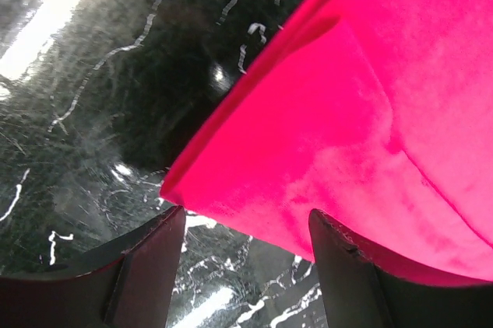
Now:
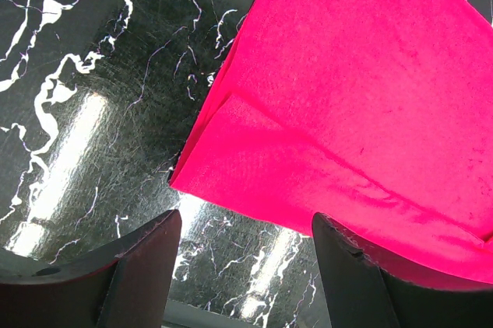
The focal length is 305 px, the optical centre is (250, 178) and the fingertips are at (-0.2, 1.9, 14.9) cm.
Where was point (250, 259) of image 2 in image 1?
[243, 307]
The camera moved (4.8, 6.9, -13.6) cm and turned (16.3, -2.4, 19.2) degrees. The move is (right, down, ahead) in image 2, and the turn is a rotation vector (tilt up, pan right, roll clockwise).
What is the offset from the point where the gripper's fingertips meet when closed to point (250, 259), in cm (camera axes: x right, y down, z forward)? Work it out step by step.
Match in image 1: (243, 307)
Lens distortion: small
Without the rotation = (243, 307) rotated by (-16.3, 2.4, -19.2) degrees = (323, 417)
Disparity in y = 417 - 259 = 158 px
Pixels from centre = 417 - 178 = 239 px
Depth = (focal length * move down - pixels from centre * move ahead) / disparity = (305 * 6.9 - 239 * (-13.6)) / 158 = (2104.5 - (-3250.4)) / 158 = 5354.9 / 158 = 33.9 cm
Right of the camera = (x - centre x) * depth / focal length = (250 - 250) * 33.9 / 305 = 0.0 cm
Down from the camera = (y - centre y) * depth / focal length = (259 - 178) * 33.9 / 305 = 9.0 cm
Offset = (right, down, depth) - fingertips = (0.0, 9.0, 33.9) - (-0.2, 1.9, 14.9) = (0.2, 7.1, 19.0) cm
Between the fingers? no
